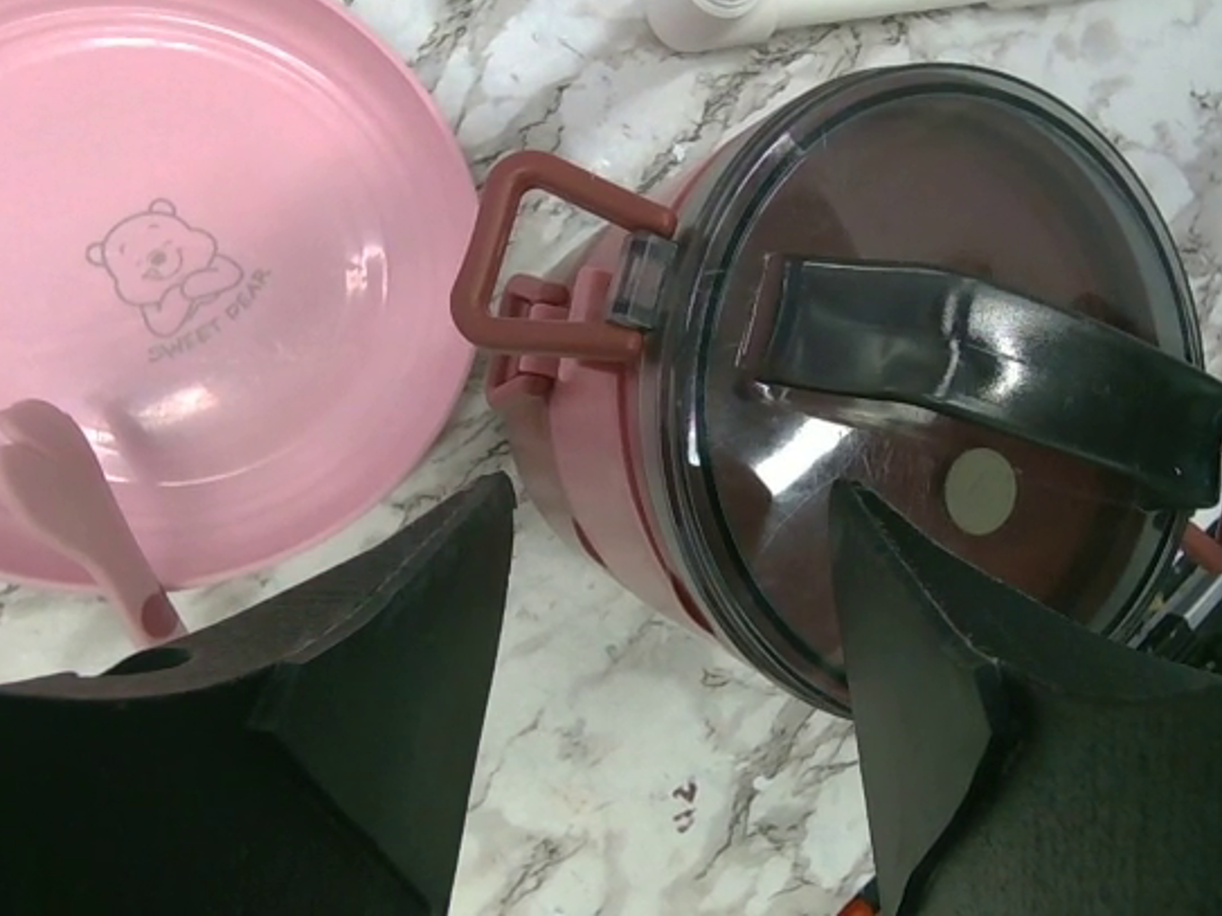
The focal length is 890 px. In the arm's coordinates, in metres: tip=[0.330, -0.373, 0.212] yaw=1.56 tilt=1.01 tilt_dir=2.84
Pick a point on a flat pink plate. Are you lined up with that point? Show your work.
Flat pink plate: pixel (210, 241)
Where the gripper would land if it went straight down: (624, 492)
Offset right in the image ≈ -0.089 m
Offset up in the image ≈ 0.077 m
Image right, in the arm's axes = (cos(yaw), sin(yaw)) = (cos(1.56), sin(1.56)) = (0.011, 1.000)
Image up, in the arm's axes = (-sin(yaw), cos(yaw)) = (-1.000, 0.011)
Move = offset right * image right + offset up * image up = -0.089 * (0.011, 1.000) + 0.077 * (-1.000, 0.011) = (-0.078, -0.088) m
Target = tip + move = (0.330, -0.373) + (-0.078, -0.088) = (0.252, -0.461) m
Length of the move = sqrt((-0.078)^2 + (-0.088)^2) = 0.118 m
Lined up (within 0.02 m)? 0.118 >= 0.02, so no
